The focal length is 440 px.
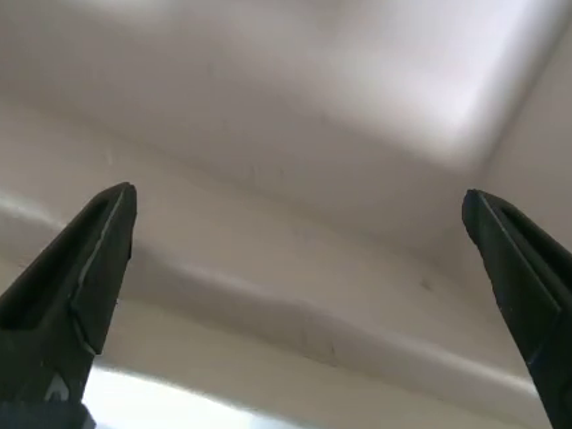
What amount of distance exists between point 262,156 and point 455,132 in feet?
0.400

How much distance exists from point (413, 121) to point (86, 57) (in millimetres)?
195

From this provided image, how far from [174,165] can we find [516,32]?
0.703 feet

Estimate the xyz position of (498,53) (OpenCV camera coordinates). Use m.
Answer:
(0.125, -0.095, 0.259)

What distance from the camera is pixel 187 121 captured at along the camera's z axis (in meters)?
0.254

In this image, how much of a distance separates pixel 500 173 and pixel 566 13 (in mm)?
94

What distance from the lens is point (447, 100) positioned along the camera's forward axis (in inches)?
10.56

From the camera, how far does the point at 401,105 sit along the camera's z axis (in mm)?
267

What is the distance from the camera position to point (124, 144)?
0.811 ft

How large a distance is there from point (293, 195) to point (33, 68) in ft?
0.543

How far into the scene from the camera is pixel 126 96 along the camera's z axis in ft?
0.806

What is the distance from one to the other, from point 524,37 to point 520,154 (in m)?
0.071

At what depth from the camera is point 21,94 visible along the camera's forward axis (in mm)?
237

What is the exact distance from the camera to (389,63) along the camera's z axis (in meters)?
0.259

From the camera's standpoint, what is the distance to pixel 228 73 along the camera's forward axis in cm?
24.9

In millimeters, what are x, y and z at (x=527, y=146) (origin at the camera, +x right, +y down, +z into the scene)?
(132, -37, 241)

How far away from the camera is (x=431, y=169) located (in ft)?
0.918

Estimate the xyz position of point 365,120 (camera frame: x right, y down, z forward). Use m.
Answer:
(0.048, -0.057, 0.267)
